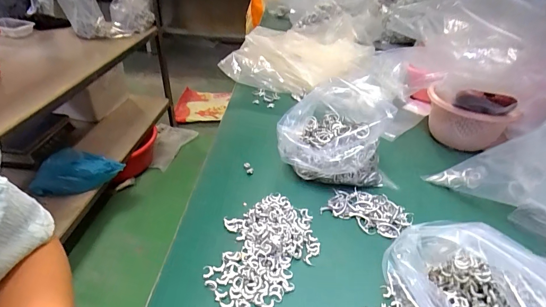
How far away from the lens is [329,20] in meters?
0.979

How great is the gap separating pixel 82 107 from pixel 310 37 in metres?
1.172

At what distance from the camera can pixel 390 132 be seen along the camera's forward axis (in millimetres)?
625

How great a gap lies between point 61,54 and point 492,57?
1.553 metres

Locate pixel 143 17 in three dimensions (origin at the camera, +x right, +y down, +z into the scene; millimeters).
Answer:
(-600, -633, 1577)

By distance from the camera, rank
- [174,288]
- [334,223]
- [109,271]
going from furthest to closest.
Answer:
[109,271] > [334,223] > [174,288]

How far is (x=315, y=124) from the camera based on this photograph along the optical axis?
54.7 centimetres

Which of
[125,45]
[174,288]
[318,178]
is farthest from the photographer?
[125,45]

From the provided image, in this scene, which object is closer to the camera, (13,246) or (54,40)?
(13,246)

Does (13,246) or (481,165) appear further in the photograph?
(481,165)

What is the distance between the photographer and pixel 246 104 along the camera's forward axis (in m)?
0.700

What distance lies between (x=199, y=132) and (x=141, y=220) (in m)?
0.664

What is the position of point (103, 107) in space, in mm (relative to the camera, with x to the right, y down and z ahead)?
(-814, -223, 1628)

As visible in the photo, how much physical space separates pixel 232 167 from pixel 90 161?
3.031 feet

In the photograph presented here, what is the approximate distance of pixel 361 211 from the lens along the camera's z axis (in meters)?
0.452

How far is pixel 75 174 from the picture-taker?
1.171 m

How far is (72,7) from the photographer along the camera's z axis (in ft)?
4.798

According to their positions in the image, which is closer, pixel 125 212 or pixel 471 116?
pixel 471 116

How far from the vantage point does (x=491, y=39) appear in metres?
0.642

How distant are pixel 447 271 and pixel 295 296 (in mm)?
162

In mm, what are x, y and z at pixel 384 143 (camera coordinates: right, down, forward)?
(197, -17, 599)

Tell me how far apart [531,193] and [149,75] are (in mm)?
2594

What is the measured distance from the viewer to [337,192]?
1.591ft
